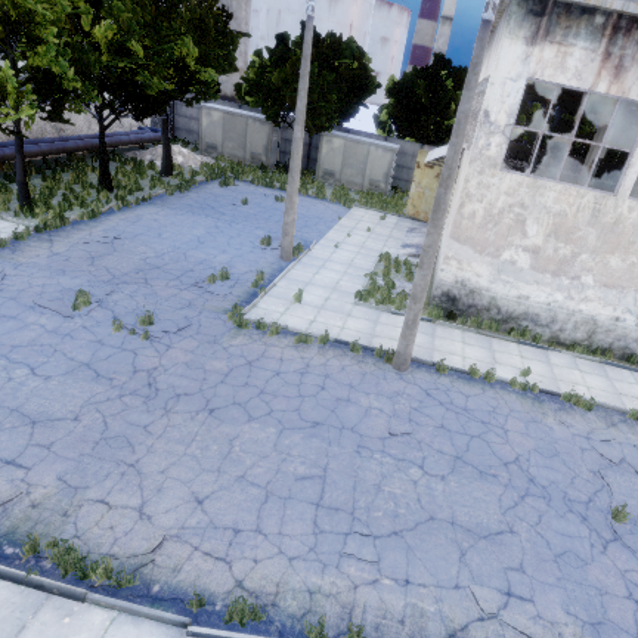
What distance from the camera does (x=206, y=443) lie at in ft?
32.5

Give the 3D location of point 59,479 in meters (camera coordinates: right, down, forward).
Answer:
(-4.47, 2.83, 8.76)

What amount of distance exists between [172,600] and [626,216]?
15.7m

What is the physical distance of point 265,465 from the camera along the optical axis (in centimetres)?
952

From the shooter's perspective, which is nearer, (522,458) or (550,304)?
(522,458)

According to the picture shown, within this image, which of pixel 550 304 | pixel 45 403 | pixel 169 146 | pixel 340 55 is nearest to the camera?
pixel 45 403

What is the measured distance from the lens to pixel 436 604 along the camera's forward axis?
281 inches

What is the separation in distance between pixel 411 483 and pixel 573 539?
334 centimetres

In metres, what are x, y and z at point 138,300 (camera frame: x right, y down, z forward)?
(-5.38, -0.51, 15.20)

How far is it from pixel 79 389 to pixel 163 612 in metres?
5.93

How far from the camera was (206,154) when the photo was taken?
37.4 metres

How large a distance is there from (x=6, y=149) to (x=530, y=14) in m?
23.0

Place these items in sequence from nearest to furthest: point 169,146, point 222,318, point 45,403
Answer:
1. point 45,403
2. point 222,318
3. point 169,146

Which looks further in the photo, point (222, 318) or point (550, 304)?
point (550, 304)

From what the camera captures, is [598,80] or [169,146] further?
[169,146]

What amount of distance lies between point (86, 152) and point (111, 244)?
635 inches

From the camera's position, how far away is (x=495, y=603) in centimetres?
720

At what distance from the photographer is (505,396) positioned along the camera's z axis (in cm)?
1285

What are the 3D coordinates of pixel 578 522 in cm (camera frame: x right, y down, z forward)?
(533, 418, 893)

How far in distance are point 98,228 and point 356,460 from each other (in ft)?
51.0

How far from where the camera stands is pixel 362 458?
9.99 meters

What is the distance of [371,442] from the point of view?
34.4ft

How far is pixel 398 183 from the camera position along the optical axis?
3797 centimetres
